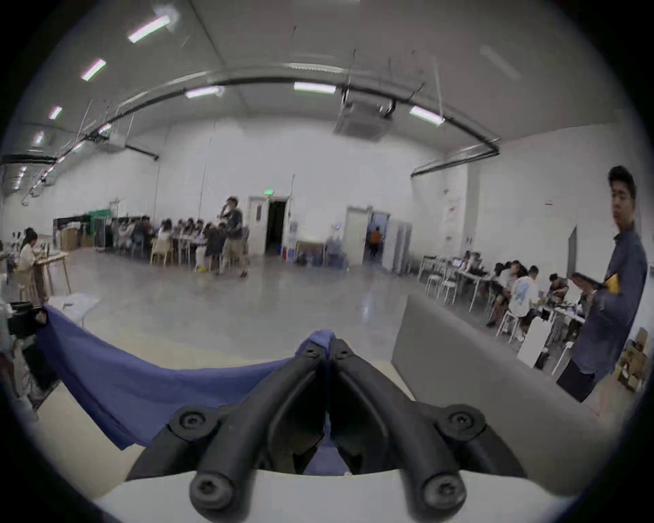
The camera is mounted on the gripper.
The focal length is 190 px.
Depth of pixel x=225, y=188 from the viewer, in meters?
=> 6.127 meters.
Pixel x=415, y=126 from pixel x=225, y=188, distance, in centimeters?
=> 728.9 centimeters.
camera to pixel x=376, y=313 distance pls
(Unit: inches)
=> 130.9 inches.
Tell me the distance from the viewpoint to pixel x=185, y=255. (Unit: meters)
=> 4.543 meters.
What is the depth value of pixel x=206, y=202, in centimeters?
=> 609.4 centimeters.
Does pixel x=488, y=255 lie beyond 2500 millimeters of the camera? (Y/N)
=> Y.
